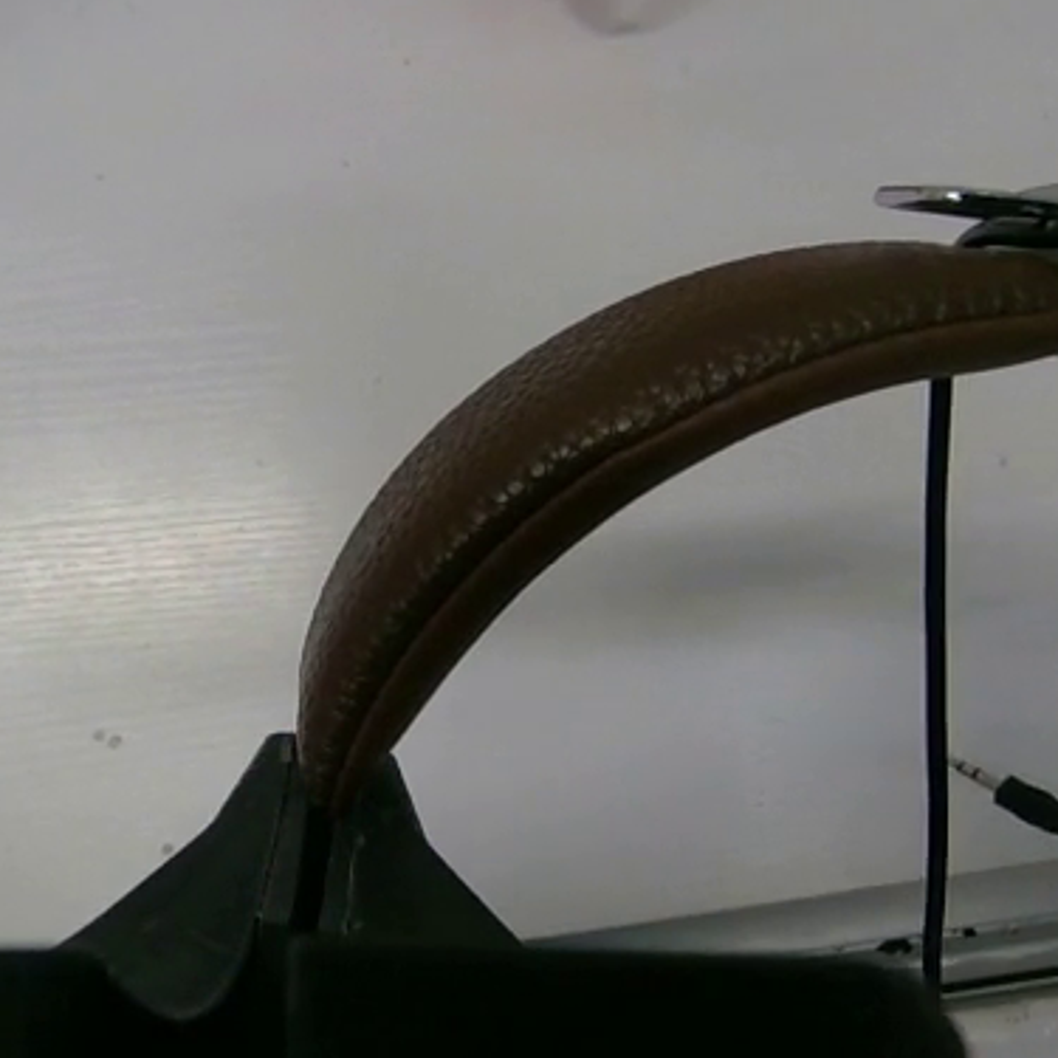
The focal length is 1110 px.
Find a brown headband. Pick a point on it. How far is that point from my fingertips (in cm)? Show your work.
Where the fingertips would meet: at (332, 766), depth ≈ 14.9 cm
Brown headband: at (726, 351), depth ≈ 10.0 cm
Forward = object depth - fingertip depth = 10.0 - 14.9 = -4.9 cm
Right of the fingertips ≈ 3.8 cm
Down from the fingertips ≈ -4.3 cm
Distance = sqrt(forward^2 + right^2 + down^2) = sqrt((-4.9)^2 + 3.8^2 + (-4.3)^2) = 7.5 cm
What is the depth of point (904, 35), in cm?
36.5
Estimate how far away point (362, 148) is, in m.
0.356
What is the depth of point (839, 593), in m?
0.367
